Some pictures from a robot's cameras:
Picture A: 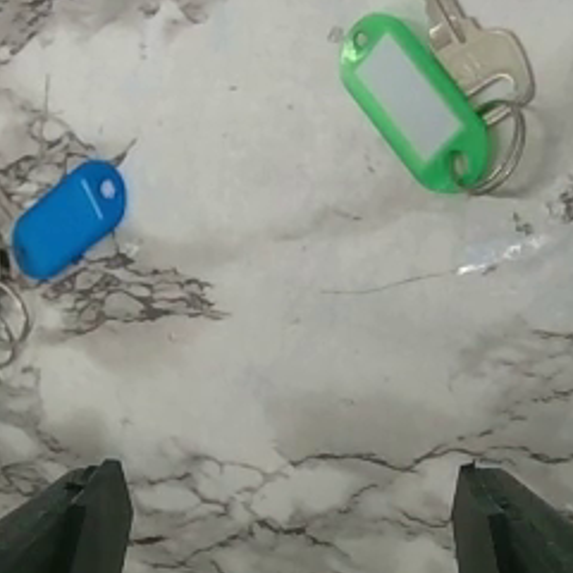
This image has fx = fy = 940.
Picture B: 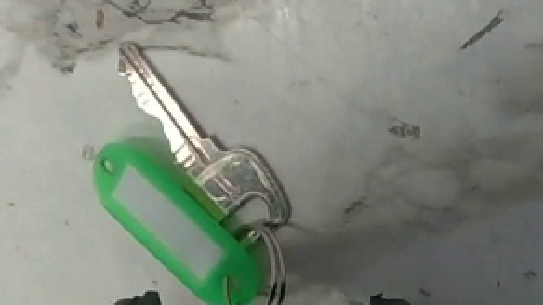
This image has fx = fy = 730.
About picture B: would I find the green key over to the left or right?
left

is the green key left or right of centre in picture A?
right

